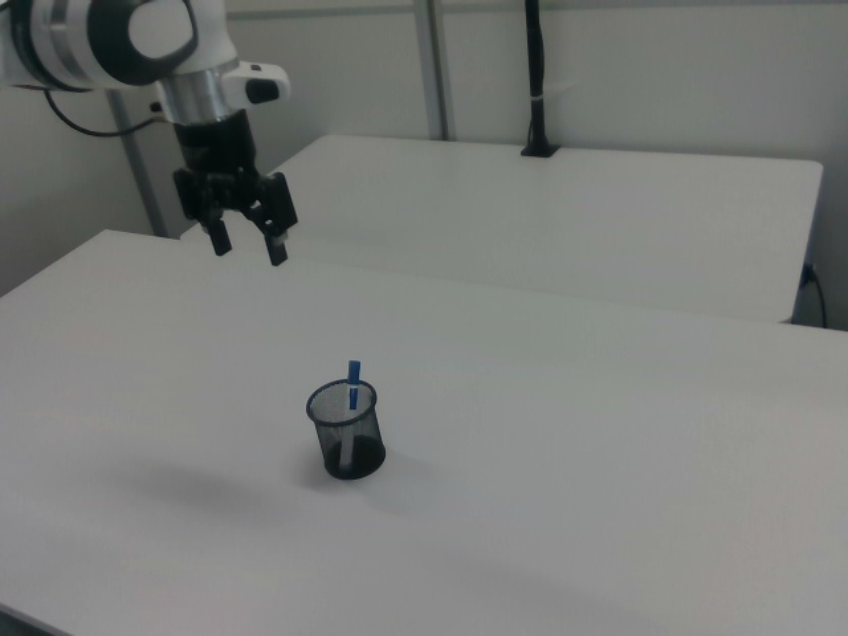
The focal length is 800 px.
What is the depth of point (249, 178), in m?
0.843
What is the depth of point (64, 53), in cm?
68.8
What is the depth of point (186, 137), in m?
0.813
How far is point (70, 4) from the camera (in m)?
0.672
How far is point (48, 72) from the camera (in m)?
0.716
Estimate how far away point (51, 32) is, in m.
0.684
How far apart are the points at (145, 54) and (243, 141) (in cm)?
15.5
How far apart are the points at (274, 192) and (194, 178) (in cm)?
11.7
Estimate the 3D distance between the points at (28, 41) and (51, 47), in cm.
2.8
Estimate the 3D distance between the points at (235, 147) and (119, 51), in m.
0.168
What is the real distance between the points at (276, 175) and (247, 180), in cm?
3.2
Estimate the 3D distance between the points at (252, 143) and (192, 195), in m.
0.109
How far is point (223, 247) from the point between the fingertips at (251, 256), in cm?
4.1
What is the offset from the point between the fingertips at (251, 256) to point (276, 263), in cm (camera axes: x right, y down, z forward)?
3.5, 1.0, -3.1
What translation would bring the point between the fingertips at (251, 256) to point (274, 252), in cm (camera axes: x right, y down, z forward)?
3.4, -0.2, -3.6
